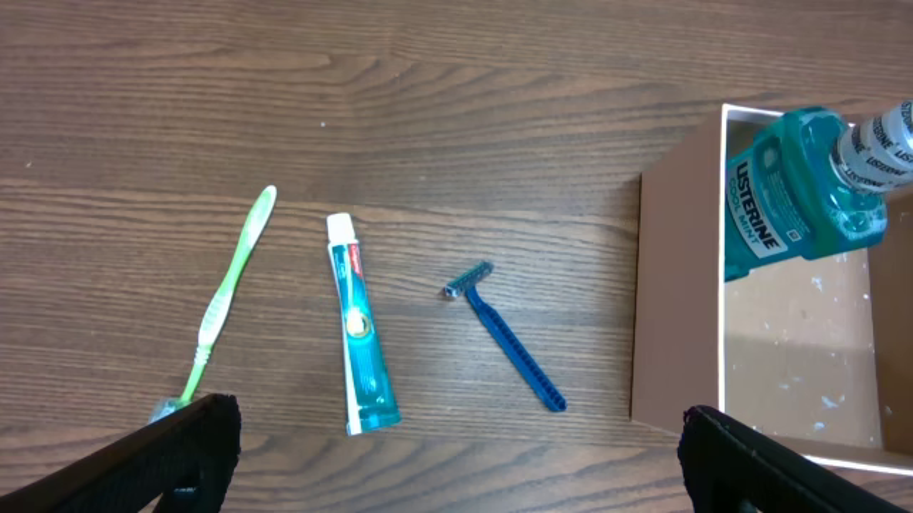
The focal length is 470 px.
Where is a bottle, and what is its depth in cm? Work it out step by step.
Pixel: (809, 178)
Opposite edges: (813, 107), (822, 255)
Size in pixels = √((822 − 813)² + (255 − 107)²) = 148 px
Actual size ≈ 7.6 cm
Distance from the camera = focal length × actual size ÷ size in pixels = 470 × 7.6 ÷ 148 = 24.1 cm
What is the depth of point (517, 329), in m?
0.326
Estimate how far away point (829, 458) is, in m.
0.232
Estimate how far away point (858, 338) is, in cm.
33.9
